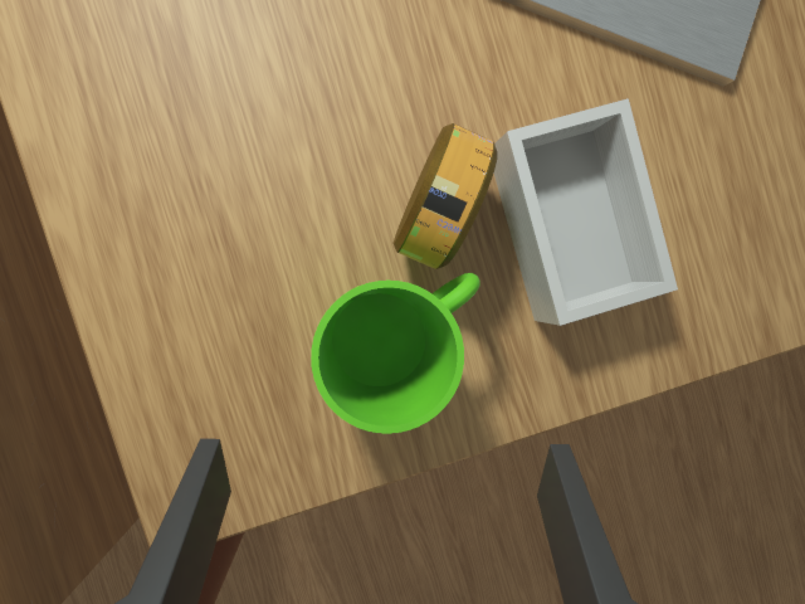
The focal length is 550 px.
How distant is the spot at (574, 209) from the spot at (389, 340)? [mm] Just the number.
159
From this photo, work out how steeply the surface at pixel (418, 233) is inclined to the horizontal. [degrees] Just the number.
47
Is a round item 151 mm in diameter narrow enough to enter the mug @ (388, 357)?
No
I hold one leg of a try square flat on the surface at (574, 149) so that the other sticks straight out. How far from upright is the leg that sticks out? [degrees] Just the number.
0
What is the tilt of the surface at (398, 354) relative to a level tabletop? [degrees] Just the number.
0
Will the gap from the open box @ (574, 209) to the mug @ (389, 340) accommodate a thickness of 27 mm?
Yes
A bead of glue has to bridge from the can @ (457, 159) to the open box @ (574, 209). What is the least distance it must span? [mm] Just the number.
11
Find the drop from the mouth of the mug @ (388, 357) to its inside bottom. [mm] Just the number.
92
